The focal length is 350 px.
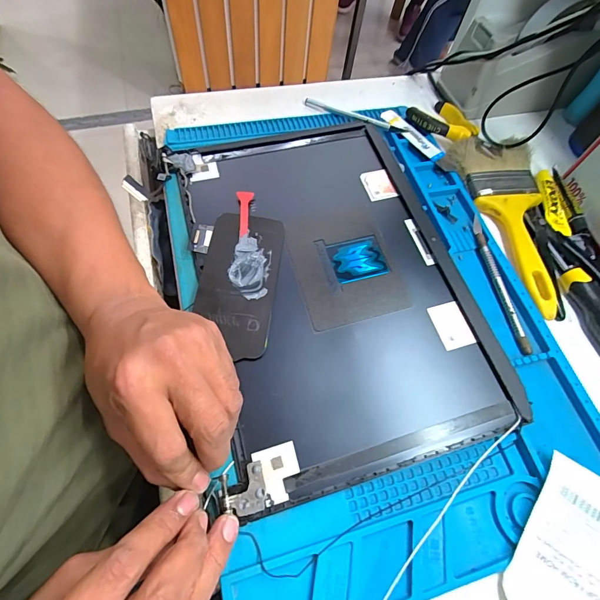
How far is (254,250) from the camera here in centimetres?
33.9

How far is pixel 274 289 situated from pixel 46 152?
8.51 inches

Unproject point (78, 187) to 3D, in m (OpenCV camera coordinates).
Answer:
(-0.183, -0.093, 0.292)

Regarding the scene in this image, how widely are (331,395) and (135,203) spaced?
29.9 cm

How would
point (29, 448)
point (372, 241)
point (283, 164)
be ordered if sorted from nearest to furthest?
point (29, 448) → point (372, 241) → point (283, 164)

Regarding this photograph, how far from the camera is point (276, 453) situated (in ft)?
0.874

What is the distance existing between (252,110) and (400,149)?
192mm

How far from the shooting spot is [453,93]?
1.587 ft

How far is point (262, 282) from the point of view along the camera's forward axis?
325 mm

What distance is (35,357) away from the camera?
241mm

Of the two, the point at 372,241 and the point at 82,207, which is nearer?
the point at 82,207

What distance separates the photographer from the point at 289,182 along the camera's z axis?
15.32 inches

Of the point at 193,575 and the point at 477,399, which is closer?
the point at 193,575

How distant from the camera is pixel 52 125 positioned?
1.013 feet

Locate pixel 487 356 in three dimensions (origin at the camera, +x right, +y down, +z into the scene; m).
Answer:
(0.163, 0.049, 0.308)

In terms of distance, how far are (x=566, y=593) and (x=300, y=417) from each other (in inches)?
8.52

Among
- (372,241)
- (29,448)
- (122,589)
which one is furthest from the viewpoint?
(372,241)

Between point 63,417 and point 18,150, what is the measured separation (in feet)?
0.688

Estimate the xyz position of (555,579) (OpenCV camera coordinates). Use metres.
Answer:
(0.178, 0.195, 0.247)

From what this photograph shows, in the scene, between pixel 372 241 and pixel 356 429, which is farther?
pixel 372 241

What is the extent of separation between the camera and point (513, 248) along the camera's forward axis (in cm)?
36.9

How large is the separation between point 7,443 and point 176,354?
11.4cm

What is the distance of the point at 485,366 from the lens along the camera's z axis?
0.304m
